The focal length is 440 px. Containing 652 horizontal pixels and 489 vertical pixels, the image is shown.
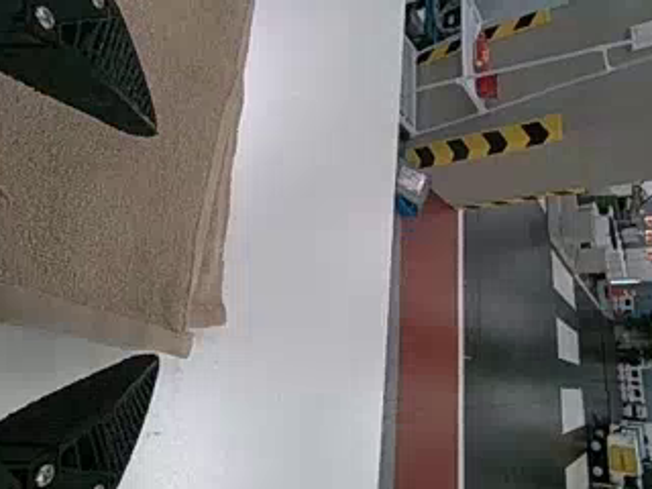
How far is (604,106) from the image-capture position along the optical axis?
1931 millimetres

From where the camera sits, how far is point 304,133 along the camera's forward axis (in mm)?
410

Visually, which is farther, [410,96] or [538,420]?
[538,420]

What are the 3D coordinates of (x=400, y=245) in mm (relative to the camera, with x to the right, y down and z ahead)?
(398, 5, 2366)

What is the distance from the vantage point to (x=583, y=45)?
6.738ft

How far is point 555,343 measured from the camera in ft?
19.621

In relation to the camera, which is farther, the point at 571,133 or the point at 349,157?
the point at 571,133

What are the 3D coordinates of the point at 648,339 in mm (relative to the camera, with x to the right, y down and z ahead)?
(9334, 2741, 12544)

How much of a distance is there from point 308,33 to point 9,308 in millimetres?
356

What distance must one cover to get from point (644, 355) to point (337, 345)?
15.605 meters

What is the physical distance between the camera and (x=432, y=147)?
7.862 feet

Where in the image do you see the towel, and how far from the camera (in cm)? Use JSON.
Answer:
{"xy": [78, 204], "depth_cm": 22.3}

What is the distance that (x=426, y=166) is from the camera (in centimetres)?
246.9

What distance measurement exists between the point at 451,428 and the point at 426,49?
230.0cm

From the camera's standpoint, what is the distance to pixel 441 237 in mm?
2869

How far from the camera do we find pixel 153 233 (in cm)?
25.5

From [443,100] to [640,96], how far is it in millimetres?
912

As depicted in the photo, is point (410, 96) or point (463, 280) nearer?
point (410, 96)
